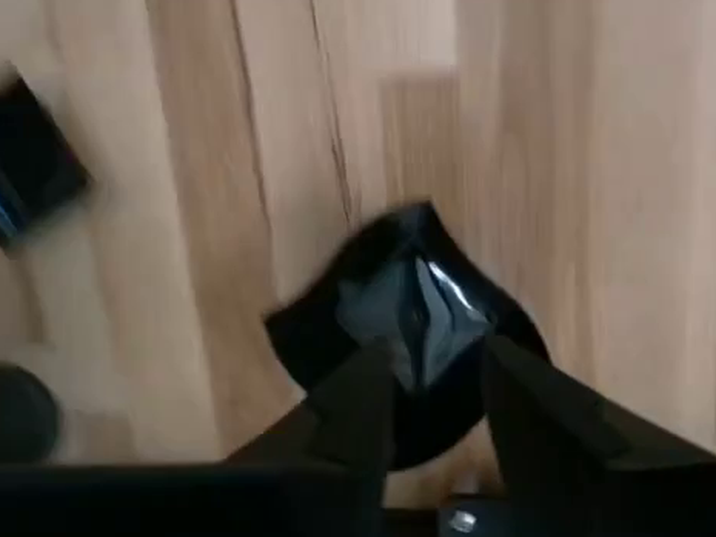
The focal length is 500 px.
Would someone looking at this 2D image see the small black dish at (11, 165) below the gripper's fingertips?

No.

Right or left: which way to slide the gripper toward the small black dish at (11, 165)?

For alignment with the small black dish at (11, 165), the direction of travel is left.

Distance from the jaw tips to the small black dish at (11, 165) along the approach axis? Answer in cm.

The forward distance from the fingertips along the tool axis to the small black dish at (11, 165) is 12.9 cm.

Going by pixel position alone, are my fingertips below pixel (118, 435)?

No.

